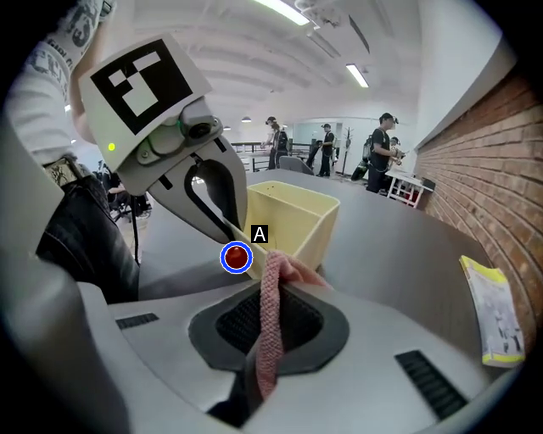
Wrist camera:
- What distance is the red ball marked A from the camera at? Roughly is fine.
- It's about 12 cm away.
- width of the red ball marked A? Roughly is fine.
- Approximately 3 cm.
